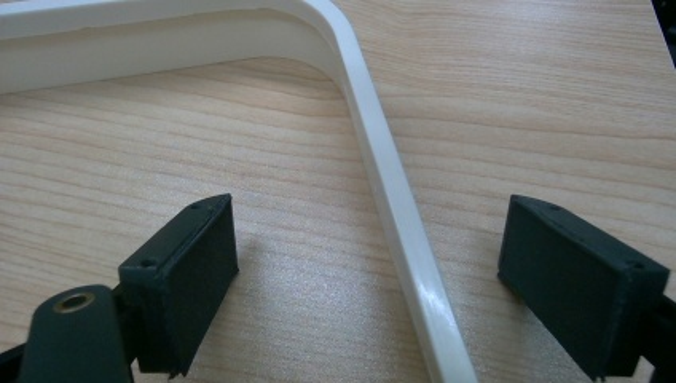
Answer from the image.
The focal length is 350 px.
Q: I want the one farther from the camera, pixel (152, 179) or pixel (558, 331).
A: pixel (152, 179)
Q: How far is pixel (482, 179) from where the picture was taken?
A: 117 mm
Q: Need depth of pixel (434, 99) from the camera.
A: 134 mm
